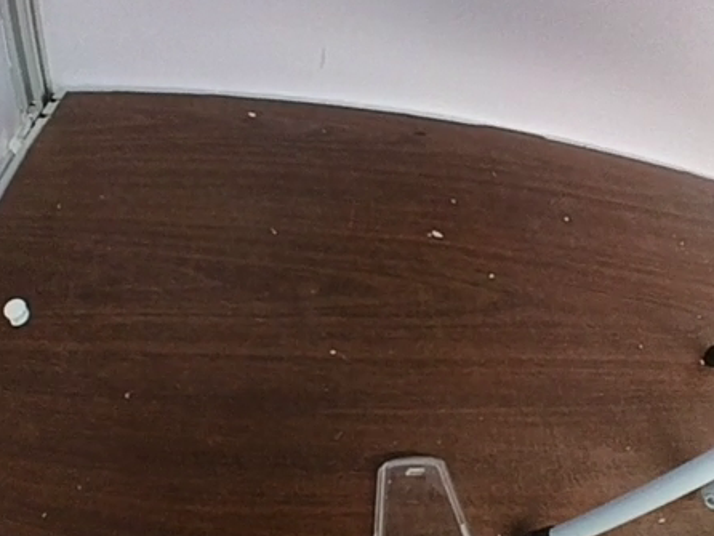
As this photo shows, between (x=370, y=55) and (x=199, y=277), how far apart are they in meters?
0.297

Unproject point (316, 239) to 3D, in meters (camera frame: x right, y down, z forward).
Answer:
(-0.030, -0.021, 0.400)

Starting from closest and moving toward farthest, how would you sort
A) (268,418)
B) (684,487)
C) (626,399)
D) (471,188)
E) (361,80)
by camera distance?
(684,487) < (268,418) < (626,399) < (471,188) < (361,80)

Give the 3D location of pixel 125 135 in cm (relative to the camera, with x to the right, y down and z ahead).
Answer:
(-20.9, -12.2, 45.1)

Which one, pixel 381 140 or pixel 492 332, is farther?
pixel 381 140

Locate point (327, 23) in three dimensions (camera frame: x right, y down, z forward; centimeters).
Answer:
(-3.1, -23.9, 49.0)

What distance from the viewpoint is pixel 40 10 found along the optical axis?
0.443 m

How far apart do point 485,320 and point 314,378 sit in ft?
0.432

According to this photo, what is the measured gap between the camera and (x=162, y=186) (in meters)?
0.413

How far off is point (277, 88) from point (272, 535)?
1.427 feet

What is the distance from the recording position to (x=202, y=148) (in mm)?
452

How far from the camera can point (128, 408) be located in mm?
287

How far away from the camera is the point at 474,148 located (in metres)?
0.520

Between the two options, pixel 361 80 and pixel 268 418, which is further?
pixel 361 80

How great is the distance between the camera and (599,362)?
36.6 cm

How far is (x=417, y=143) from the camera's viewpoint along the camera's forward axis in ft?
1.662

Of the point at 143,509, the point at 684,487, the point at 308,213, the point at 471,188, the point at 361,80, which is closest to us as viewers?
the point at 684,487

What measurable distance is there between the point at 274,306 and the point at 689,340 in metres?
0.342

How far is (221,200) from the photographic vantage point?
412 mm

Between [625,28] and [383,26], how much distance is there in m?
0.256

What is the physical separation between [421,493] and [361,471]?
3.7 centimetres

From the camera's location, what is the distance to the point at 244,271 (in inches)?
14.51
